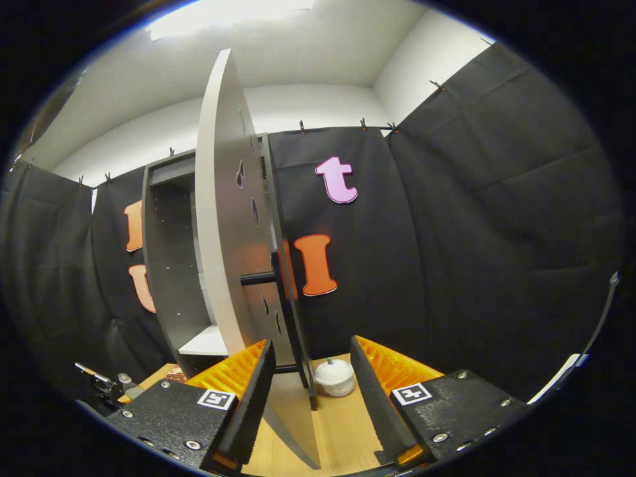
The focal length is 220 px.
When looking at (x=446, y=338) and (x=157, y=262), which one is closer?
(x=157, y=262)

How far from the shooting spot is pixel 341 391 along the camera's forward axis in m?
0.39

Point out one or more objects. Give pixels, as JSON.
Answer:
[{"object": "black handle", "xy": [259, 278]}, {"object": "door", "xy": [226, 218]}]

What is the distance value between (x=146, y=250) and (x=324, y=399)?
1.924 feet

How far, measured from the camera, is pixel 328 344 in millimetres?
702

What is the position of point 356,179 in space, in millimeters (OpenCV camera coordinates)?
(154, -269, 815)

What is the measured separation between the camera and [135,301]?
63.4 cm

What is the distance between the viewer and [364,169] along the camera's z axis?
0.83 metres

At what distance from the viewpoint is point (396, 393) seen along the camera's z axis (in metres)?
0.06

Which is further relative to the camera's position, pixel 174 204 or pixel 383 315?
pixel 383 315

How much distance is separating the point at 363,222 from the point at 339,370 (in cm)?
57.6

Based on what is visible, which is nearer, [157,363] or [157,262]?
[157,262]

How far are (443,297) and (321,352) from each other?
1.860ft

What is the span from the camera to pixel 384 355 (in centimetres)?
10.2

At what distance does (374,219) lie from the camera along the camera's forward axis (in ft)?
2.64

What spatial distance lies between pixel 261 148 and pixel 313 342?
724 millimetres

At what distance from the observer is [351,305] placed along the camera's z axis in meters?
0.74

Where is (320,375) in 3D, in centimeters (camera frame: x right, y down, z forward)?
(1.1, 38.1, 42.5)
